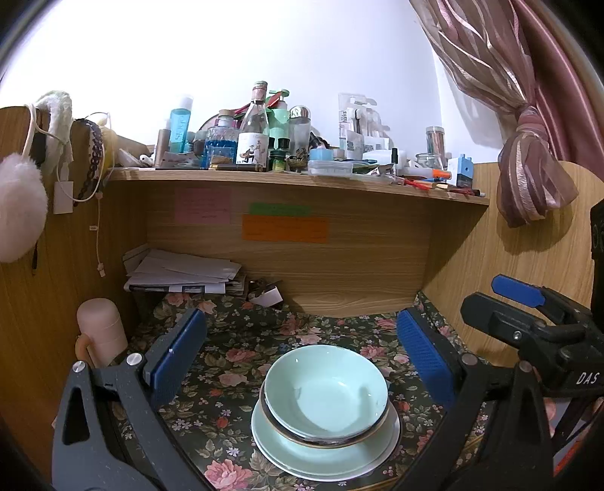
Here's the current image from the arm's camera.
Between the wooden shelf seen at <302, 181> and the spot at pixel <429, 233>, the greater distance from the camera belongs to the spot at pixel <429, 233>.
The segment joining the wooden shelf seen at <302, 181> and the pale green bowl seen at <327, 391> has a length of 30 cm.
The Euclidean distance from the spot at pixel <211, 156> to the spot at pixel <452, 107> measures 68 cm.
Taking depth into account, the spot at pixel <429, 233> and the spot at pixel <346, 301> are 32 cm apart.
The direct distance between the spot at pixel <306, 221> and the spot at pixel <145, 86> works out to 62 cm.
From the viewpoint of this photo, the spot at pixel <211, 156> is 33 cm away.
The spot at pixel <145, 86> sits 43 cm from the camera.
